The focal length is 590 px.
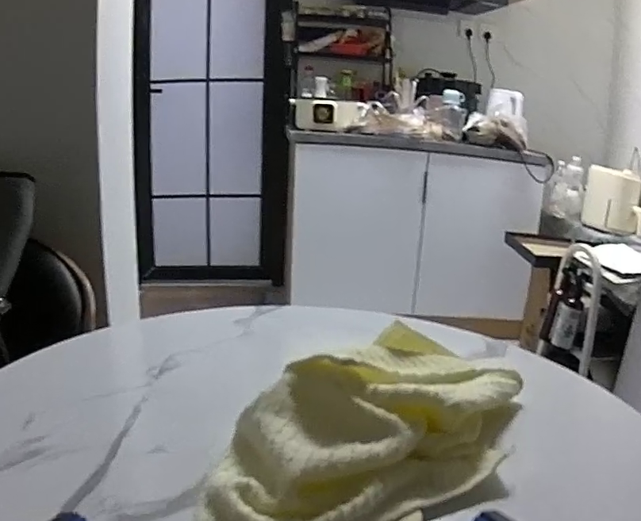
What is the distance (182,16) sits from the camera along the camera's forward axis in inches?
95.76

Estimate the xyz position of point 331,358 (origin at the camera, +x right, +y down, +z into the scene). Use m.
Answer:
(0.006, 0.056, 0.331)

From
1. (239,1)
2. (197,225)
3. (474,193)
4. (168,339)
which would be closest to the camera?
(168,339)

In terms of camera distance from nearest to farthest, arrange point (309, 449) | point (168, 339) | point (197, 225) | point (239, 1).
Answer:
point (309, 449) → point (168, 339) → point (239, 1) → point (197, 225)

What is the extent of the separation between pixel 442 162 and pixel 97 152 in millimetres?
1531

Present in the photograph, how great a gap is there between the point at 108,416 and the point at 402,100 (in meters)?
2.15

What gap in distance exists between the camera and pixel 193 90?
253.4 centimetres

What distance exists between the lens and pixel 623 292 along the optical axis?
128.1 centimetres

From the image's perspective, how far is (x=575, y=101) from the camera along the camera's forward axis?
2606mm

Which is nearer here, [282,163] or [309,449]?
[309,449]

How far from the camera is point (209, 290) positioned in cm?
271.0

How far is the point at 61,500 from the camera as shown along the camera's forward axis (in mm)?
287

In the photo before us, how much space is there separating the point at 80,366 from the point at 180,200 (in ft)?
7.54

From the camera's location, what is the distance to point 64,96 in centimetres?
82.6

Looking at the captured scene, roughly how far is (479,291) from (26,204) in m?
1.89

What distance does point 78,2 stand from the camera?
788 mm

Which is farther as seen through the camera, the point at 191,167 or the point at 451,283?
the point at 191,167

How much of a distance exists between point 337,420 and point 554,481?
0.15 meters

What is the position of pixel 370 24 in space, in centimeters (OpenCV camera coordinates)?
(22.1, -102.8, 239.3)

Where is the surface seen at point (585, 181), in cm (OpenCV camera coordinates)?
(112.9, -38.1, 233.6)

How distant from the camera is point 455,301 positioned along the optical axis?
2.33 m

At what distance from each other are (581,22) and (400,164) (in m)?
1.34

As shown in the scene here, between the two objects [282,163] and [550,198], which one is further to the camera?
[282,163]
